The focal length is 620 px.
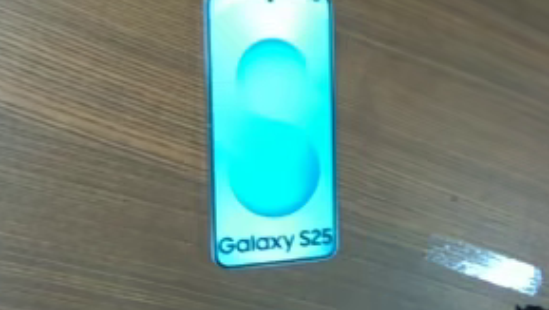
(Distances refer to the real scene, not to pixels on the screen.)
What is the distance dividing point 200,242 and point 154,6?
4.91 inches

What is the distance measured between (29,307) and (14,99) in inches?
4.01

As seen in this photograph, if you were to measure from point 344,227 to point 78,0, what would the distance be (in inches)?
7.39

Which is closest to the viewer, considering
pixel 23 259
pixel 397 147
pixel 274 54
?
pixel 23 259

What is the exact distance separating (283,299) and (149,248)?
81 millimetres

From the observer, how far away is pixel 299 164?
1.091 ft

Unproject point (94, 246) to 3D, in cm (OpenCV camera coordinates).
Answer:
(-9.1, 4.6, 30.9)

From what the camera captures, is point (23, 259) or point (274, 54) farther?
point (274, 54)

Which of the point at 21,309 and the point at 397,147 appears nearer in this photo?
the point at 21,309

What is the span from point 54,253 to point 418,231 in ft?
0.670

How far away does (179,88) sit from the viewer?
316 millimetres

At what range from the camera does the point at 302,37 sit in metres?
0.327

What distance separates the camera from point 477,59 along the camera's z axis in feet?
1.224

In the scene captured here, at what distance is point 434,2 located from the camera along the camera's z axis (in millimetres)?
361

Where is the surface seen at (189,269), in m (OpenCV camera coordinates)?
(-0.045, 0.059, 0.326)

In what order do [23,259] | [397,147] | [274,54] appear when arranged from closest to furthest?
[23,259], [274,54], [397,147]

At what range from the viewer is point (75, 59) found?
0.979ft

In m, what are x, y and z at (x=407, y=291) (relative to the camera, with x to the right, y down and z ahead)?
(0.077, 0.080, 0.370)

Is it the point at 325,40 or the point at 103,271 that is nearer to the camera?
the point at 103,271

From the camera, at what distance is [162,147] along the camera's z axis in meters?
0.316

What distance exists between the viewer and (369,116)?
35.3cm

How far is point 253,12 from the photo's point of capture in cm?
31.8

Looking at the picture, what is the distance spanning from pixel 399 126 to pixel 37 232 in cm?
20.5
